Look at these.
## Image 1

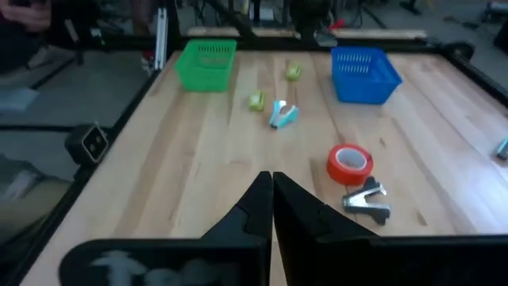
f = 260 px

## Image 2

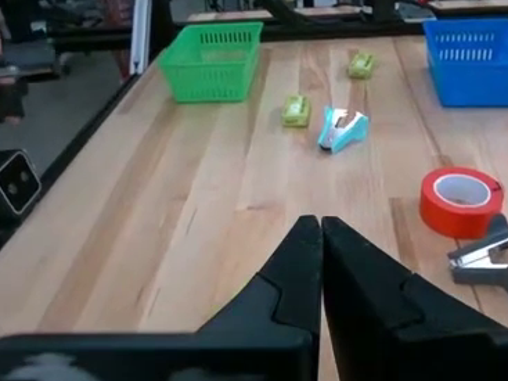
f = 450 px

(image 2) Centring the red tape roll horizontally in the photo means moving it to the left.
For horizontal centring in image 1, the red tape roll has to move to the left.
